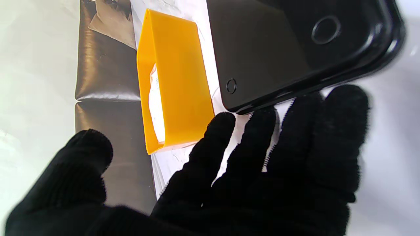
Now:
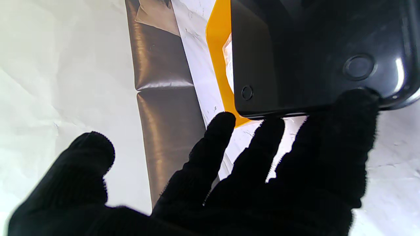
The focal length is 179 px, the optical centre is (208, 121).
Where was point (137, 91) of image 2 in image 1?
[76, 100]
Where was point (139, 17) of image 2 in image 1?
[93, 25]
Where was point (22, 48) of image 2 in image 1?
out of view
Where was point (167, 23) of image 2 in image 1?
[123, 35]
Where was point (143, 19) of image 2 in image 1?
[98, 27]
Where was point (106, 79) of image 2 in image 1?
[41, 84]
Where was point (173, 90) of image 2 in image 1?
[119, 103]
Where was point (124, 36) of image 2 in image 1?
[71, 41]
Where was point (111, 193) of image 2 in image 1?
hidden
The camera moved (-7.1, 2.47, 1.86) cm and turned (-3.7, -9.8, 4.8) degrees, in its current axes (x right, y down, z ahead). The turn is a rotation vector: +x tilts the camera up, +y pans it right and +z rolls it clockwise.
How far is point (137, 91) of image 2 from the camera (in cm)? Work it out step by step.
Match in image 1: (76, 100)
Lens distortion: small
Without the rotation = (76, 100) rotated by (3.7, 9.8, -4.8) degrees = (116, 100)
Disparity in x = 116 - 137 = -21 px
Pixels from centre = 116 - 208 = -92 px
Depth = (focal length × move right - pixels from centre × move ahead) / disparity = (179 × (-7.1) - (-92) × 1.86) / (-21) = (-1270.9 - (-171.12)) / (-21) = -1099.78 / (-21) = 52.4 cm
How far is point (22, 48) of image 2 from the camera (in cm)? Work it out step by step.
Match in image 1: out of view, so can't triangulate
Depth ≈ 45.5 cm
